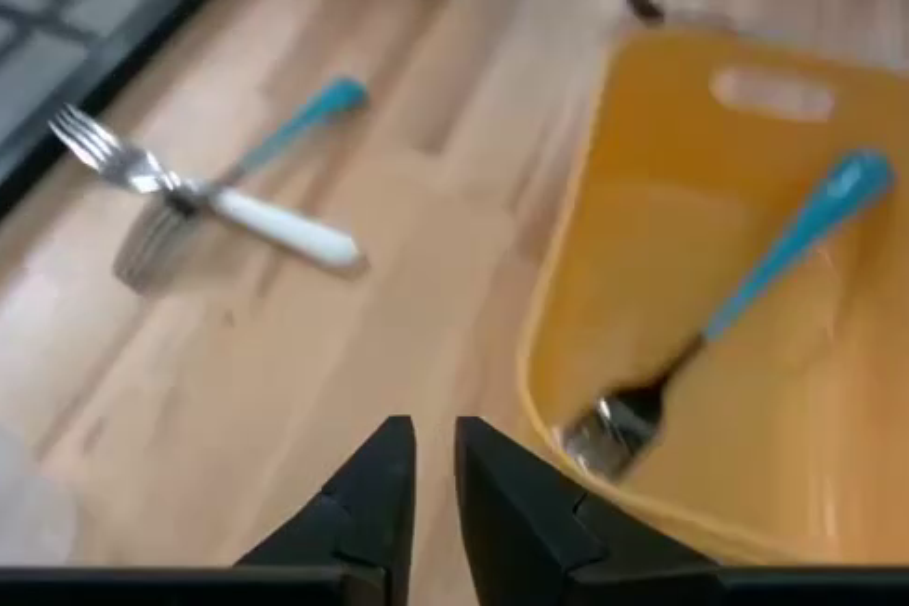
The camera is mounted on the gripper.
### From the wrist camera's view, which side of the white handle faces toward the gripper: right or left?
right

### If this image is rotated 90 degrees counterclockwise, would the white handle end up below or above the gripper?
below

